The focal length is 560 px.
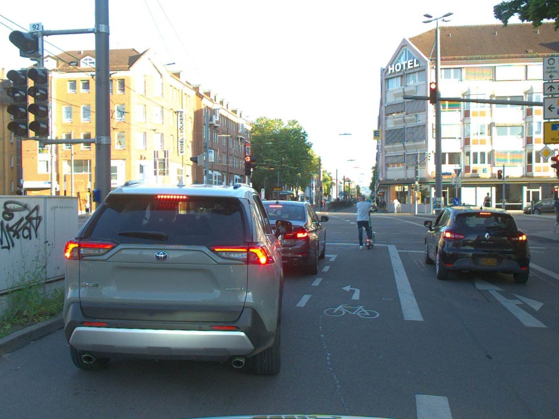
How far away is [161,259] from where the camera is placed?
4229 millimetres

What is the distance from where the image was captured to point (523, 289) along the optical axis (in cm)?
1029

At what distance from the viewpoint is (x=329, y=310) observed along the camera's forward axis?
8.10 meters

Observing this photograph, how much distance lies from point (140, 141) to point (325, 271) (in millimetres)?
69672

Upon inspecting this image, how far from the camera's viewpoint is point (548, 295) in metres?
9.77

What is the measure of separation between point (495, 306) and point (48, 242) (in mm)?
6389

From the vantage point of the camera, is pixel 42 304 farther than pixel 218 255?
Yes

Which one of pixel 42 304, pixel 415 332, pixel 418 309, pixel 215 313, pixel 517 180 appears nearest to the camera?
pixel 215 313

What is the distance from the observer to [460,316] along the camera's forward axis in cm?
776

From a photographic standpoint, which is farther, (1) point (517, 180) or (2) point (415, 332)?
(1) point (517, 180)

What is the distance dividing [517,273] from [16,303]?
9283 millimetres

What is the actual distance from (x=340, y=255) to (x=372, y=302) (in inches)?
271

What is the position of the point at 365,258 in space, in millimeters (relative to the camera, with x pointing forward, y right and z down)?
(14741, 2229, 1229)

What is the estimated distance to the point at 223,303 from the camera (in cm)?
423

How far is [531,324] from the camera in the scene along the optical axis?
7430mm

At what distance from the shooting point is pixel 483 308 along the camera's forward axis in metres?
8.53

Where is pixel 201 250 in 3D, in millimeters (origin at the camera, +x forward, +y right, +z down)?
(4222, -585, 294)

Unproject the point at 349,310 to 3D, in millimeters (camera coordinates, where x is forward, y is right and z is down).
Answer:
(8159, 1013, 1391)

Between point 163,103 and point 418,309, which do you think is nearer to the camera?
point 418,309

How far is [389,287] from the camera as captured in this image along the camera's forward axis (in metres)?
10.3

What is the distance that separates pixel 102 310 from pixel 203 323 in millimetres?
799

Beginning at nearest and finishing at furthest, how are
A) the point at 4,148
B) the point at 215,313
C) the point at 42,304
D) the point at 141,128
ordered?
the point at 215,313, the point at 42,304, the point at 141,128, the point at 4,148

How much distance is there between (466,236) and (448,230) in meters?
0.38
